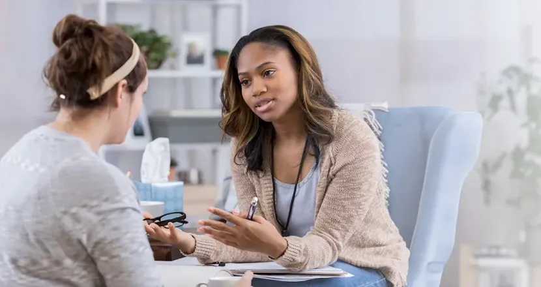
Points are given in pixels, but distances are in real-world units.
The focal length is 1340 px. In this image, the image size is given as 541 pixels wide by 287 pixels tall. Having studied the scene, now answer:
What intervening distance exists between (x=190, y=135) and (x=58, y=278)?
5.59m

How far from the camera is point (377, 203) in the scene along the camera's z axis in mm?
3203

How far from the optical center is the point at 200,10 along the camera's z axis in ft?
25.1

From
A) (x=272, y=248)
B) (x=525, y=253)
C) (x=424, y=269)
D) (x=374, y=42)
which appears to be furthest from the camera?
(x=374, y=42)

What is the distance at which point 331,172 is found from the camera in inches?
120

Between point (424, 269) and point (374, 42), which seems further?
point (374, 42)

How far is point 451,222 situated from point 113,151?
4292 mm

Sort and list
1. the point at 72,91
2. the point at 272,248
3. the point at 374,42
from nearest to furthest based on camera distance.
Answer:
1. the point at 72,91
2. the point at 272,248
3. the point at 374,42

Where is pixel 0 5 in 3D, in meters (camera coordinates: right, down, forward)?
(-1.40, -0.71, 6.91)

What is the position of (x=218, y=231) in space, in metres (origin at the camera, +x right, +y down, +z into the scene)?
(-0.10, 0.17, 2.55)

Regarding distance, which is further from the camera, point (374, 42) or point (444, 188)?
point (374, 42)

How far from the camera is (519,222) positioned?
492 centimetres

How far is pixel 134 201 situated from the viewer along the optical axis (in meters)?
1.89

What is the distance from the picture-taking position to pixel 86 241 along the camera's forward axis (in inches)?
72.3

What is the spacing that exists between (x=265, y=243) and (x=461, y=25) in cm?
295

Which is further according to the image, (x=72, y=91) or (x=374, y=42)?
(x=374, y=42)

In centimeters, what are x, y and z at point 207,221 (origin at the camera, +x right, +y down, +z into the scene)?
(-12, 15, 252)

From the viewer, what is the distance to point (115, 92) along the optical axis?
6.55 ft

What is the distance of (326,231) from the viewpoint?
2.94 m

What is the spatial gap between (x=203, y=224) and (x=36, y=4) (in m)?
4.88

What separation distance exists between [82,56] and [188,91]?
576 centimetres

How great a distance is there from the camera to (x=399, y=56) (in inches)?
251

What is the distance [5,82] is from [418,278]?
3.91m
